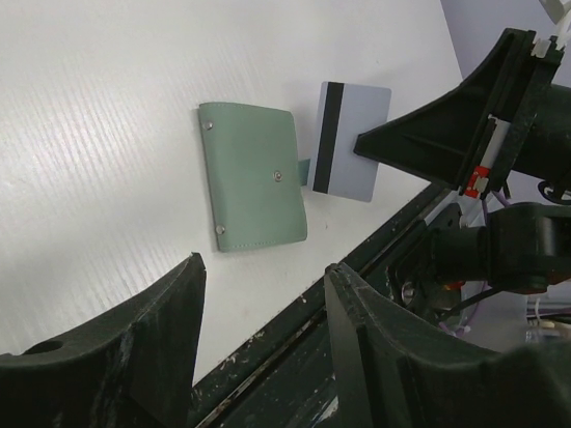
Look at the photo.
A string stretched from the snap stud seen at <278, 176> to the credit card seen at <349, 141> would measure 59 mm.
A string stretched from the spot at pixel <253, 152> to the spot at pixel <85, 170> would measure 112 mm.
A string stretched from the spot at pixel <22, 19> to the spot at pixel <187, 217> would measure 139 mm.
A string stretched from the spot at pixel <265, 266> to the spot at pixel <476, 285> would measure 362 mm.
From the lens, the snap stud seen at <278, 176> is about 303 mm away.
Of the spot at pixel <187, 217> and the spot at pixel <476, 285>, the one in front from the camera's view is the spot at pixel <187, 217>.
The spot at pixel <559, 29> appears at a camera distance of 226 mm.
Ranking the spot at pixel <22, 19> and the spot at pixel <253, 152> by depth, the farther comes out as the spot at pixel <253, 152>.
